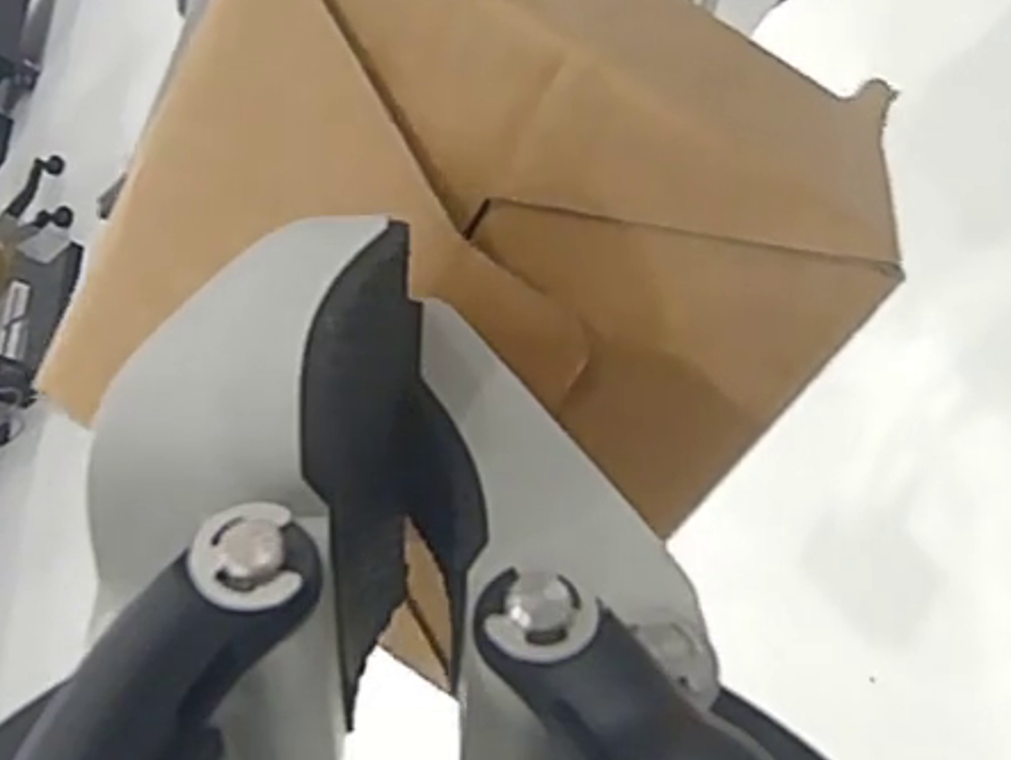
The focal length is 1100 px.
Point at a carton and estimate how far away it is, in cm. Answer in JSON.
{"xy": [545, 131], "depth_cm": 14.3}
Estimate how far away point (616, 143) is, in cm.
14.3
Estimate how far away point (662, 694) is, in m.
0.079
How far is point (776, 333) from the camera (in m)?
0.149
